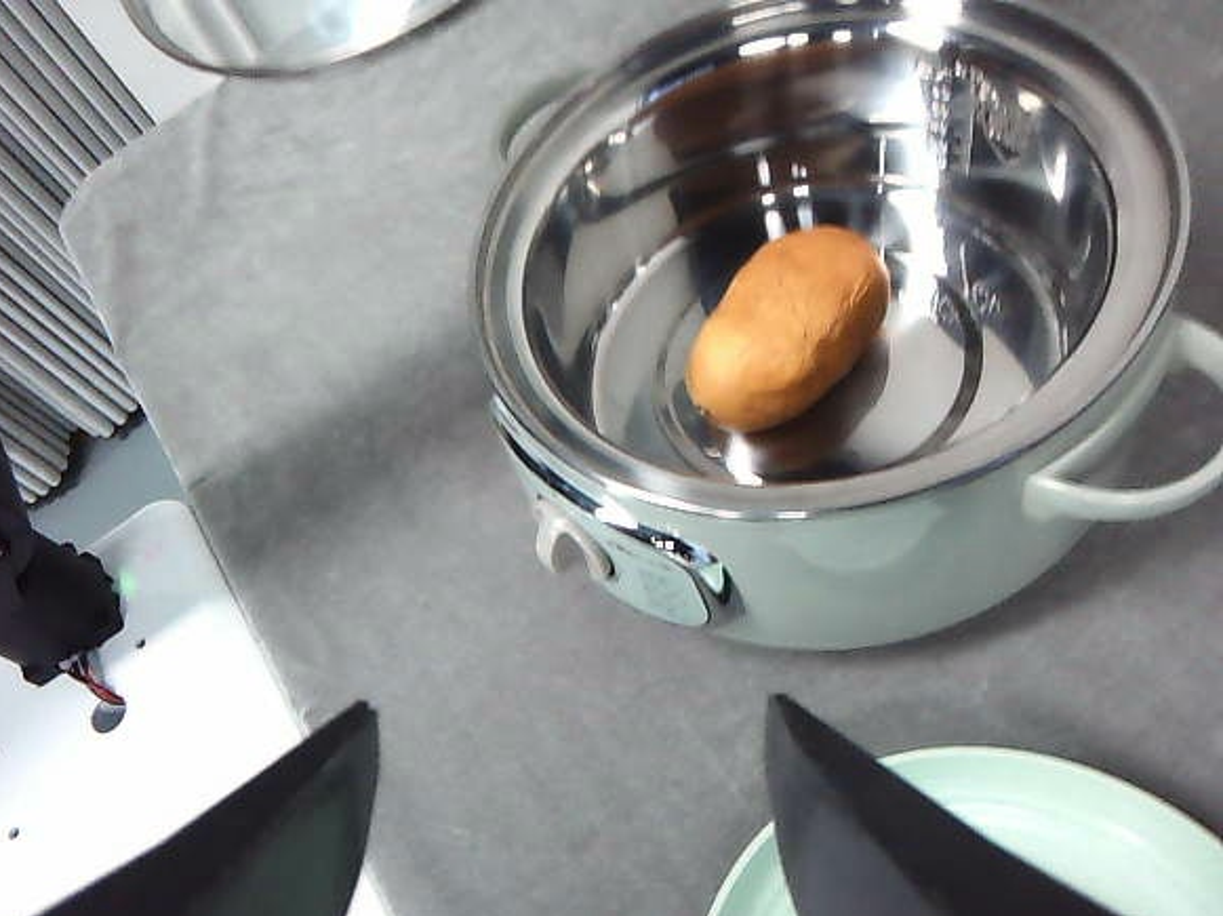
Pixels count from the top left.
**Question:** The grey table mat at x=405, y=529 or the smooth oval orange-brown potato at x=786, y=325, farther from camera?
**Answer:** grey table mat

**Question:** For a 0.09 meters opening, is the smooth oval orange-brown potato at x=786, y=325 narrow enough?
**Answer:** yes

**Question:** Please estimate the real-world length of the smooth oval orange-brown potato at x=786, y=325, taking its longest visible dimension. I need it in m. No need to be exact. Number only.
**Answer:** 0.09

